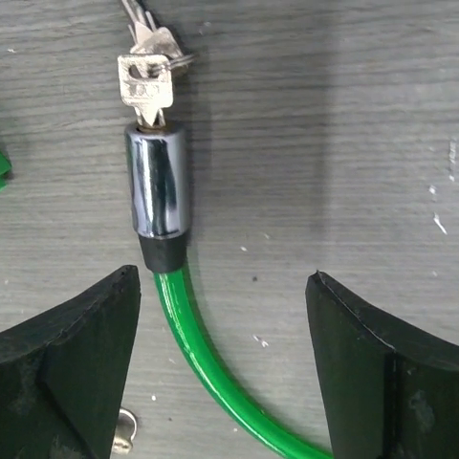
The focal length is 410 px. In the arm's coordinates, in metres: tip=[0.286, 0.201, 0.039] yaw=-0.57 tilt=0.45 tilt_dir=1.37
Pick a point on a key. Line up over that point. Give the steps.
Key: pixel (145, 88)
Where the gripper would land: (235, 241)
Gap right in the image ≈ -0.027 m
Gap up in the image ≈ 0.064 m
Image right, in the arm's axes = (cos(yaw), sin(yaw)) = (cos(-0.57), sin(-0.57)) = (0.842, -0.540)
Image up, in the arm's axes = (-sin(yaw), cos(yaw)) = (0.540, 0.842)
Move = gap right × image right + gap up × image up = -0.027 × (0.842, -0.540) + 0.064 × (0.540, 0.842) = (0.012, 0.068) m
New position = tip + move = (0.286, 0.201) + (0.012, 0.068) = (0.298, 0.269) m
Length of the move = √(0.012² + 0.068²) = 0.069 m
Lined up already (within 0.02 m)? 0.069 ≥ 0.02, so no
